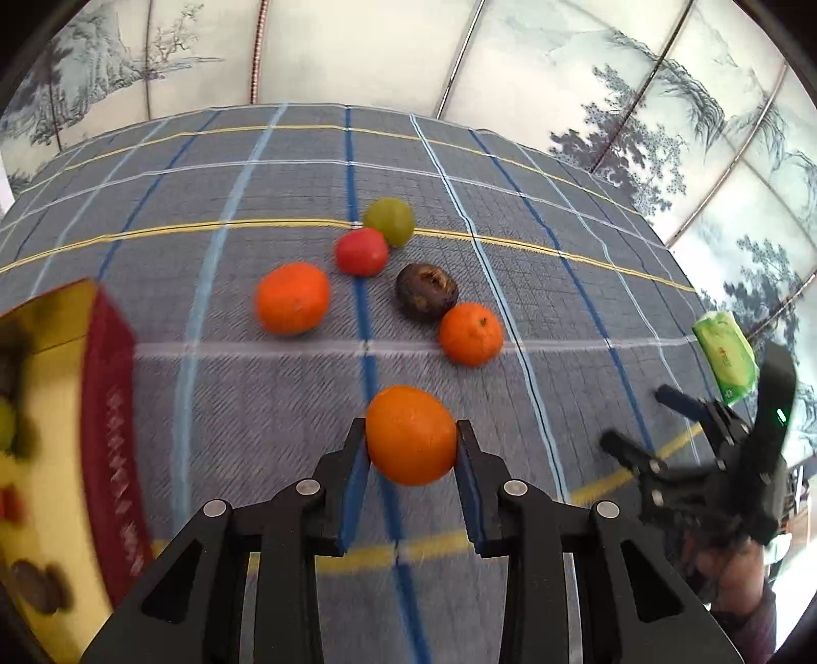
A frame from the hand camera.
Does a 5 cm opening suffice to grasp the red fruit at (361, 252) across its width? (yes/no)
yes

Can I get the width of the orange at (409, 429), in centimetres? Reply in plain English.
3.2 cm wide.

depth check: the green fruit at (389, 215) vs the orange at (409, 429), which is farther
Reply in plain English.
The green fruit lies farther out.

